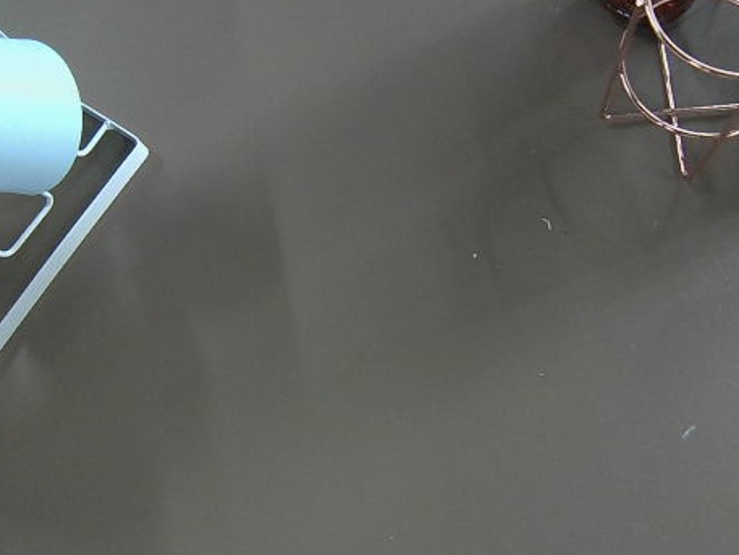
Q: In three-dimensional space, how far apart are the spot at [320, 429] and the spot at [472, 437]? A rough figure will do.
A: 8 cm.
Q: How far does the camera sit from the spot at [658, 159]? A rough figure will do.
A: 43 cm.
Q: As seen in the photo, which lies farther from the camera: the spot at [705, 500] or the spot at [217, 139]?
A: The spot at [217, 139].
